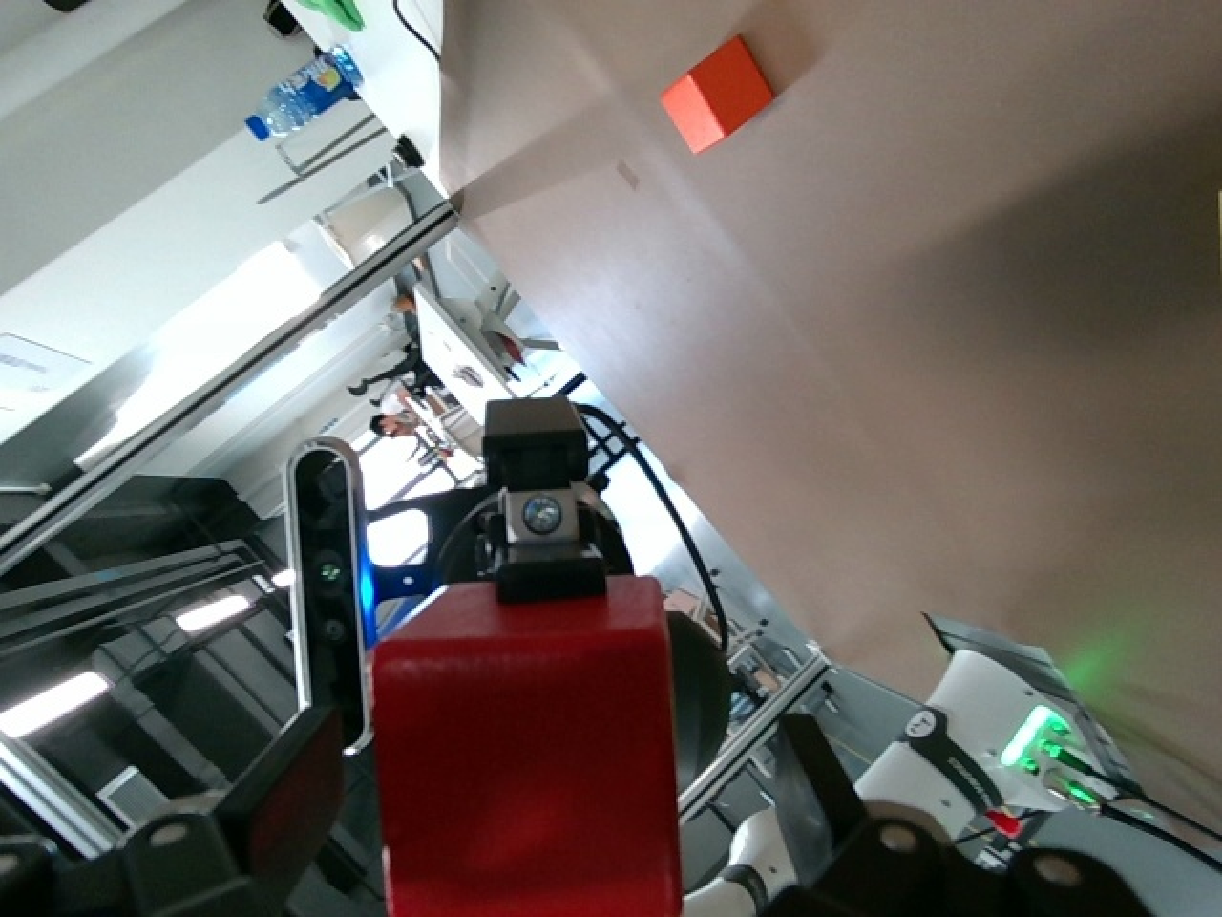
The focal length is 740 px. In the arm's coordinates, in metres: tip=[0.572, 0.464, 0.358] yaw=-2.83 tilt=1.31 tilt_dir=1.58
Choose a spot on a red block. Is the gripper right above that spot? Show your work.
Red block: at (526, 746)
Where the gripper would land: right of the picture
Gap right in the picture ≈ -0.004 m
Gap up in the picture ≈ 0.024 m
Picture right, in the arm's axes = (cos(yaw), sin(yaw)) = (cos(-2.83), sin(-2.83)) = (-0.952, -0.307)
Picture up, in the arm's axes = (-sin(yaw), cos(yaw)) = (0.307, -0.952)
Move = gap right · picture right + gap up · picture up = -0.004 · (-0.952, -0.307) + 0.024 · (0.307, -0.952) = (0.011, -0.022) m
Target = tip + move = (0.572, 0.464) + (0.011, -0.022) = (0.583, 0.442) m
Distance to move = √(0.011² + (-0.022)²) = 0.025 m
Lined up (within 0.02 m)? 0.025 ≥ 0.02, so no
